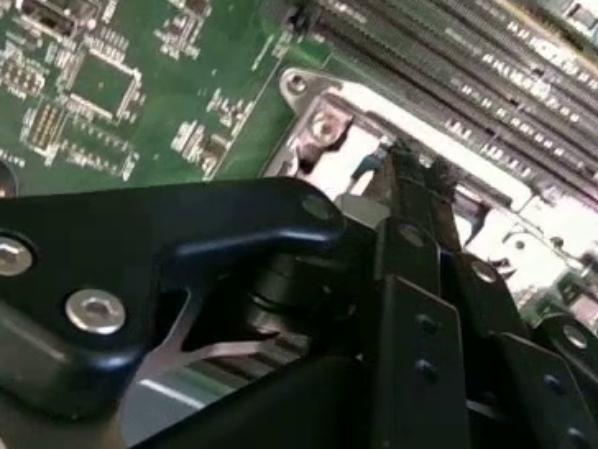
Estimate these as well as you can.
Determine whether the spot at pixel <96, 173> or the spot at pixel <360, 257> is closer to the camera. The spot at pixel <360, 257>.
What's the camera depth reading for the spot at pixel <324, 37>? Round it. 17 cm.
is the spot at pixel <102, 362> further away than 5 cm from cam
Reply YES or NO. YES.
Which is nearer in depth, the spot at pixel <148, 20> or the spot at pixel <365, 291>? The spot at pixel <365, 291>.
